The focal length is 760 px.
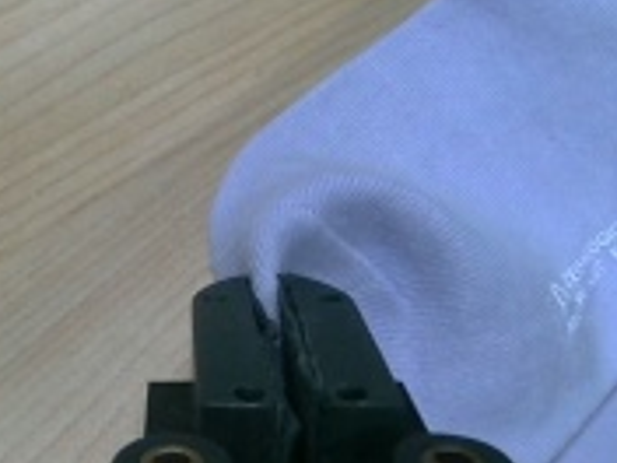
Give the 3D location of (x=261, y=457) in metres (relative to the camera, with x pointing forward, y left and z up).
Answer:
(0.076, 0.005, -0.023)

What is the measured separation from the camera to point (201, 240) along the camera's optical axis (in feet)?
0.597

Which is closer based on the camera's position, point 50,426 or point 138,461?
point 138,461

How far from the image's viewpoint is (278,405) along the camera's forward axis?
7.9 cm

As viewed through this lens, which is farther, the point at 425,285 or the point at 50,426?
the point at 50,426

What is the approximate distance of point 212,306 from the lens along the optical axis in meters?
0.097

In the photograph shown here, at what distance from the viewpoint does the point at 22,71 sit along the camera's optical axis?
19.7 centimetres

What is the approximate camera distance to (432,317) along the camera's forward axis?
12.4cm

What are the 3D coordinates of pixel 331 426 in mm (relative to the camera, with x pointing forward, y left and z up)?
(76, -2, -19)

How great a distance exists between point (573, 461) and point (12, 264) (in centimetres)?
13.1

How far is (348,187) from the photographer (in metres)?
0.112

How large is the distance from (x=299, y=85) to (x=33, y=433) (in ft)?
0.379

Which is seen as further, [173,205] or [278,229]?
[173,205]

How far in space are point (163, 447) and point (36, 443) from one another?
0.093 metres

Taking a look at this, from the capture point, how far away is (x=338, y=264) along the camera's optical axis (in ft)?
0.381

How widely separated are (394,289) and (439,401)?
0.072ft

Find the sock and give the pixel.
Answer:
(566, 208)

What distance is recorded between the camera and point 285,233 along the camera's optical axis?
10.8cm
